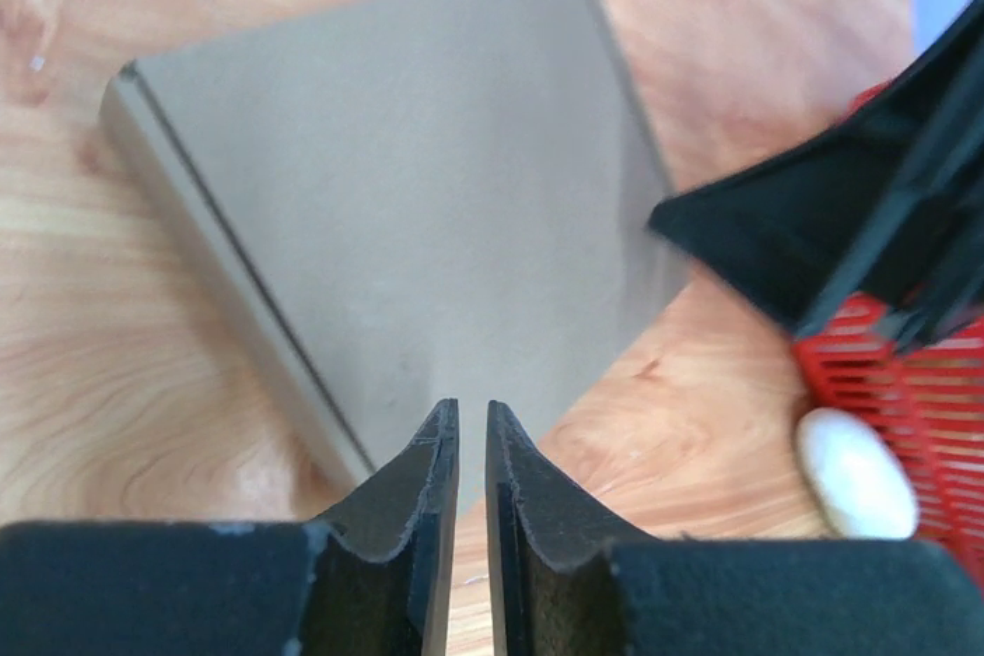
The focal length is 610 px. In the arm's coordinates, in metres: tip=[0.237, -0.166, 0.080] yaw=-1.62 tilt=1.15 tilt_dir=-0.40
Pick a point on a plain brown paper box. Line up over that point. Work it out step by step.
Plain brown paper box: at (389, 150)
Where the gripper would land: (384, 414)
Gap right in the picture ≈ -0.005 m
Gap up in the picture ≈ 0.081 m
Picture right, in the arm's axes = (cos(yaw), sin(yaw)) = (cos(-1.62), sin(-1.62)) = (-0.049, -0.999)
Picture up, in the arm's axes = (-sin(yaw), cos(yaw)) = (0.999, -0.049)
Move = gap right × picture right + gap up × picture up = -0.005 × (-0.049, -0.999) + 0.081 × (0.999, -0.049) = (0.081, 0.001) m
Target = tip + move = (0.237, -0.166) + (0.081, 0.001) = (0.318, -0.165) m
Length of the move = √(0.081² + 0.001²) = 0.081 m
Lined up before the move (within 0.02 m)? 0.081 ≥ 0.02, so no
